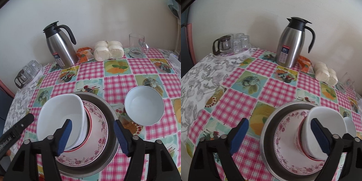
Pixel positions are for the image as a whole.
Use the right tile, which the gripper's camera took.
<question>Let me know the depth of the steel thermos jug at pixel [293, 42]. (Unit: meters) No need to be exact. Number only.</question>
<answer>0.34</answer>
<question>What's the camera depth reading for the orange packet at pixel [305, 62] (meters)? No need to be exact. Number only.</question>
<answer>0.43</answer>
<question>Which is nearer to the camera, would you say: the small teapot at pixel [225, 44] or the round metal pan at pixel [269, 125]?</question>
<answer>round metal pan</answer>
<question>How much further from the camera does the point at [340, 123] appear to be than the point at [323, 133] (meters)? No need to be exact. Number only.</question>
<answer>0.07</answer>
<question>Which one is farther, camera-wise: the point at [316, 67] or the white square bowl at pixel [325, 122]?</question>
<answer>point at [316, 67]</answer>
